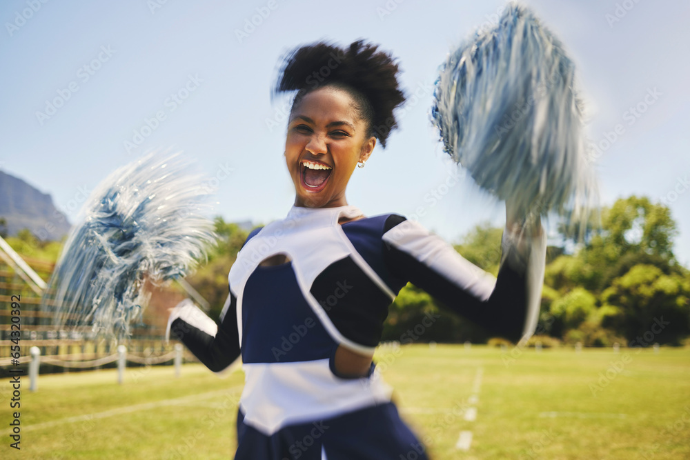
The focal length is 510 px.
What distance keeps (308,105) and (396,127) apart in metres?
0.34

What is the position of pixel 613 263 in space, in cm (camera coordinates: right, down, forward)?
(2555, 316, 4878)

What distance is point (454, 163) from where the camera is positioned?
115 cm

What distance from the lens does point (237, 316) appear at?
4.84 feet

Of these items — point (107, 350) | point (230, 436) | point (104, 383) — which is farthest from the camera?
point (107, 350)

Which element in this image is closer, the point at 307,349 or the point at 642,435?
the point at 307,349

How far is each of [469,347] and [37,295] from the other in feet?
105

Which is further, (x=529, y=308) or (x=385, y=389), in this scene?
(x=385, y=389)

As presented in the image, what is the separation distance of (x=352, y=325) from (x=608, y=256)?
54.5 m

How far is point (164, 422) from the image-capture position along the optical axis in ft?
25.7

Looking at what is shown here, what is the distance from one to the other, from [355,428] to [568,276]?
167 ft

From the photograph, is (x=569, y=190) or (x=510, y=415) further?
(x=510, y=415)

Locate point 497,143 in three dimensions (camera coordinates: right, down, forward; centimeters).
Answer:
(30, -17, 101)

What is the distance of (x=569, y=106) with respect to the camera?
101cm

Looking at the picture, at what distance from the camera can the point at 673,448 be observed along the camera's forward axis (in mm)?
6477

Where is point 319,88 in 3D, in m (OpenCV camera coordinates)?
(-0.07, -0.40, 1.45)

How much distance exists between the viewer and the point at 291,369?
1178mm

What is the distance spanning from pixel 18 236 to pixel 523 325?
39.5m

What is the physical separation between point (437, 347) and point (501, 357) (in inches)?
641

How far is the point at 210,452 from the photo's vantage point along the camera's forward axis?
603cm

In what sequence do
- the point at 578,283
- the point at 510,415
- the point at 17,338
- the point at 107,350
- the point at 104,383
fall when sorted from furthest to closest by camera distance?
the point at 578,283 > the point at 107,350 > the point at 104,383 > the point at 510,415 > the point at 17,338

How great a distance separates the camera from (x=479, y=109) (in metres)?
1.05

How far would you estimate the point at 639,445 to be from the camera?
6652 mm
